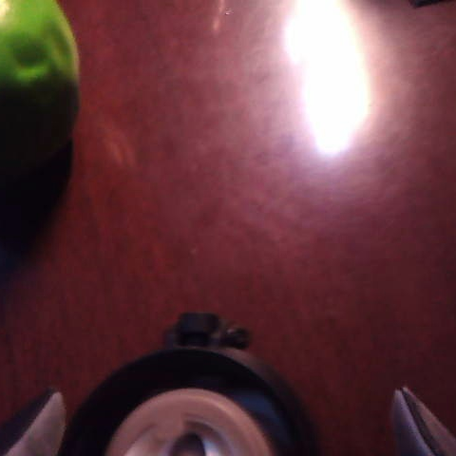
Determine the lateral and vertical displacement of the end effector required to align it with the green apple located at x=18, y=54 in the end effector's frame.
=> 2.5in left, then 2.3in up.
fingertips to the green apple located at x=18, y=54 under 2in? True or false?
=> False.
